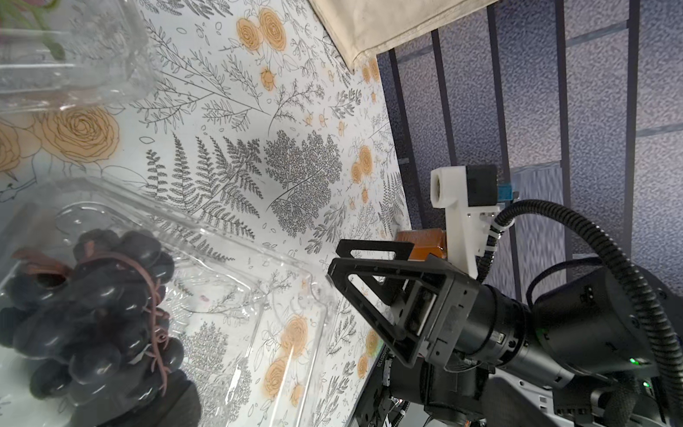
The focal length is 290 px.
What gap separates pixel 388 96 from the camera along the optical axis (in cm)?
62.6

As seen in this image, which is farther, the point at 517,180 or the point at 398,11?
the point at 517,180

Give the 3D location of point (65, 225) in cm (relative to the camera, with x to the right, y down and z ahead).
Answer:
(-15.2, 0.6, 15.9)

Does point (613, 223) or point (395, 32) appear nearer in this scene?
point (395, 32)

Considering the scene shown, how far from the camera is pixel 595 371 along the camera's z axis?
7.41 inches

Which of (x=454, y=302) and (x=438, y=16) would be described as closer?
(x=454, y=302)

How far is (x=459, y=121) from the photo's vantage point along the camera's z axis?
579 mm

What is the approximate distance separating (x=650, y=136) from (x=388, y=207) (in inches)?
16.14

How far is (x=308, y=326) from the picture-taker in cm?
32.3

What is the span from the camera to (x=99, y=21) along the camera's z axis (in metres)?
0.183

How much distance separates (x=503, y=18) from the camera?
19.61 inches

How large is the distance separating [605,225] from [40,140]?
0.735 m

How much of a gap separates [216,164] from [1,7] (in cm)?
13.2

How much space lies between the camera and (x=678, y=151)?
45.4cm

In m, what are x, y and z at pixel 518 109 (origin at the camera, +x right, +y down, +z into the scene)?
(0.312, -0.171, 0.530)

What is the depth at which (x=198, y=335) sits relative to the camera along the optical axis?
0.710 feet
